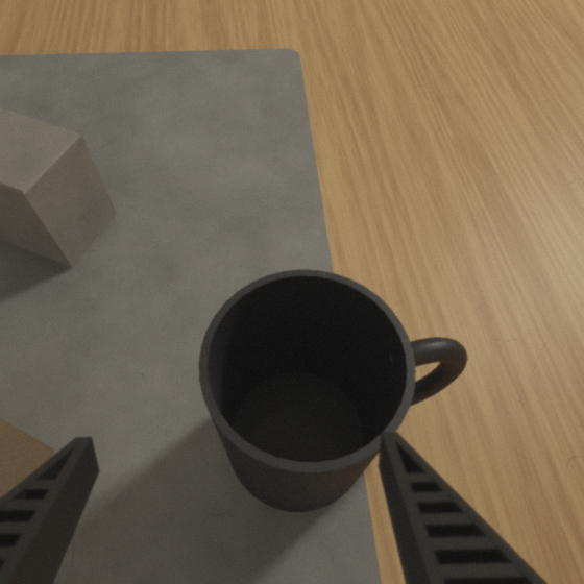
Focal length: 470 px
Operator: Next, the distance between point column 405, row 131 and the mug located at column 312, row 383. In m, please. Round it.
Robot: 0.23
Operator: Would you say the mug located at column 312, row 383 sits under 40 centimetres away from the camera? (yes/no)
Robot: Yes.
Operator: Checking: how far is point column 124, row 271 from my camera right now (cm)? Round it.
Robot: 30
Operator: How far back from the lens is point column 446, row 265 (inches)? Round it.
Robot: 12
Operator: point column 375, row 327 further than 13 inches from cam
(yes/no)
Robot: No.
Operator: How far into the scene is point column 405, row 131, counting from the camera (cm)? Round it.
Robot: 38
